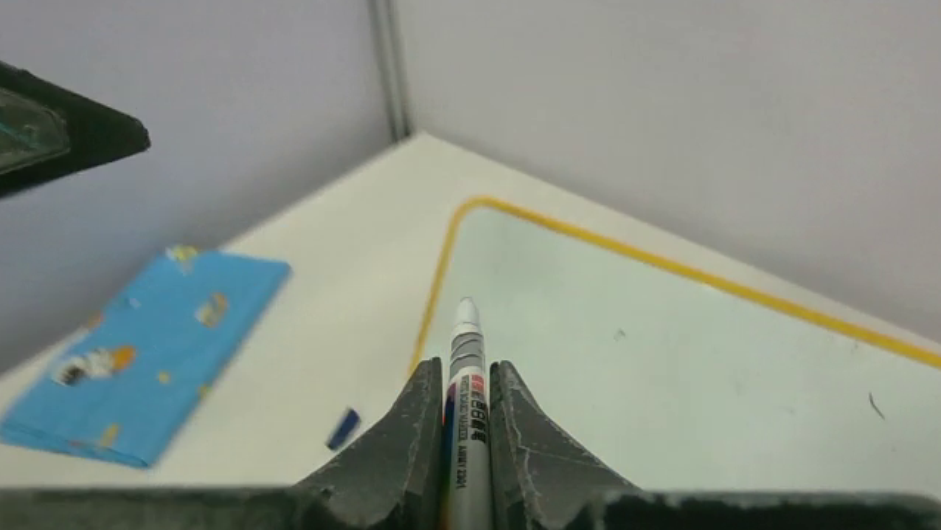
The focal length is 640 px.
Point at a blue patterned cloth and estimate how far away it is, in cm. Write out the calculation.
Location: (115, 394)
Edge pixels: (65, 453), (248, 258)
Apparent size = √((248 - 65)² + (453 - 258)²) = 267 px
Physical size ≈ 28.2 cm
Depth = focal length · physical size / apparent size = 640 · 28.2 / 267 = 67.6 cm
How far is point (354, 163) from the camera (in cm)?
100.2
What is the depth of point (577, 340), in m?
0.389
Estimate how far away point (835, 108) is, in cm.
58.5
